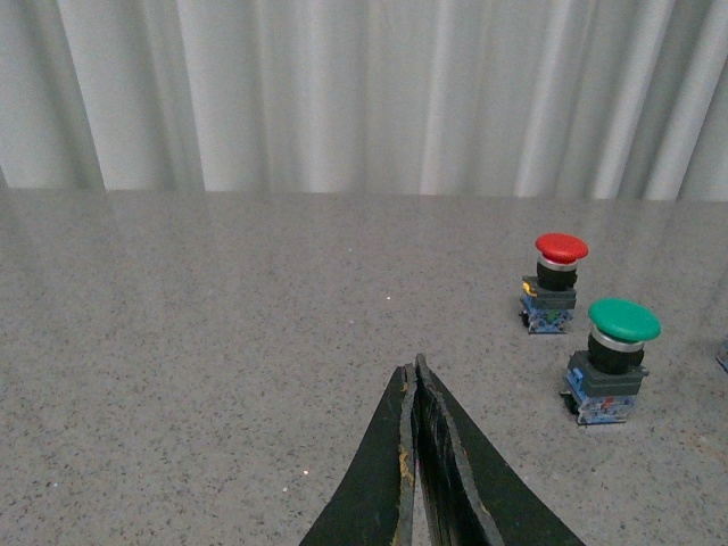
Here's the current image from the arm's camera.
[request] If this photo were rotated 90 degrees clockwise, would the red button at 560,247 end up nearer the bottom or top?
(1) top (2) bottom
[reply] 2
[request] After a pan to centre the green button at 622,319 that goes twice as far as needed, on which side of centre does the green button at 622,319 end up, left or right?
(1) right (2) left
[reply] 2
